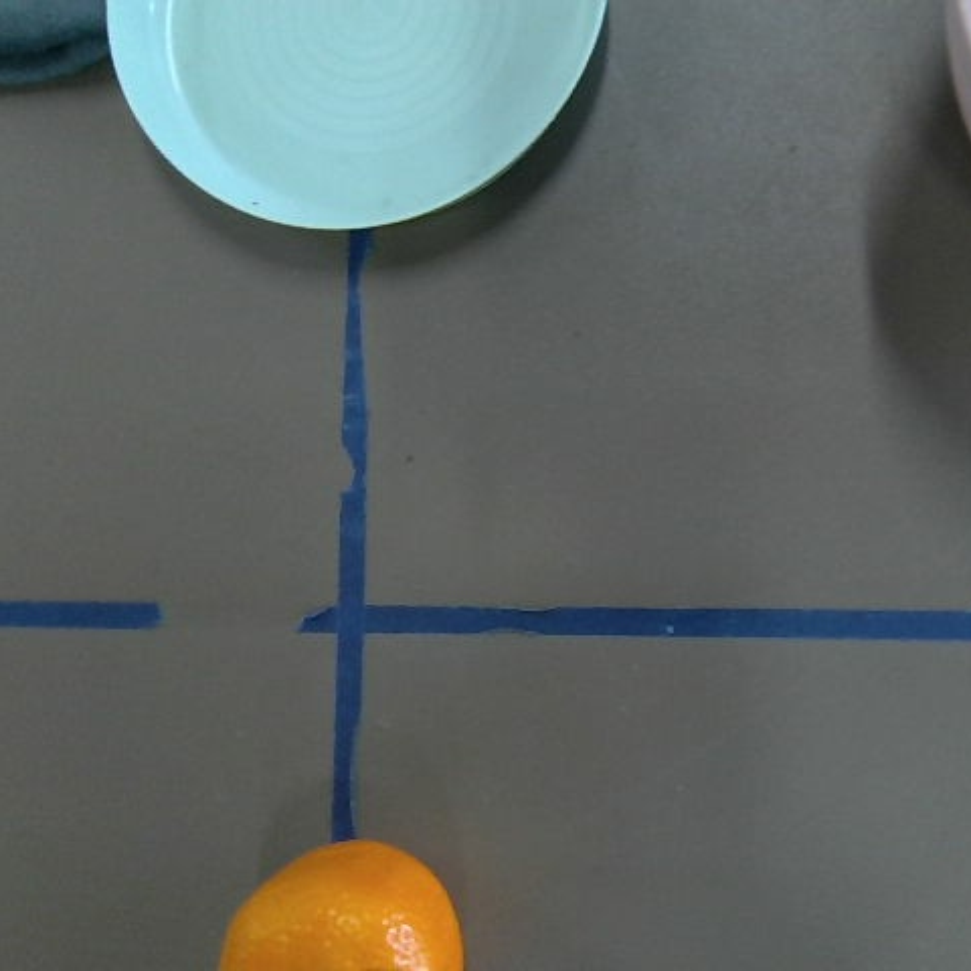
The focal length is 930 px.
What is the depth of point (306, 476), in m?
0.342
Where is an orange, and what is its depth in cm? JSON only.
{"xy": [355, 905], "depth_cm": 28.1}
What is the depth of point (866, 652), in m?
0.316
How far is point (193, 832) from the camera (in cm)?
33.7
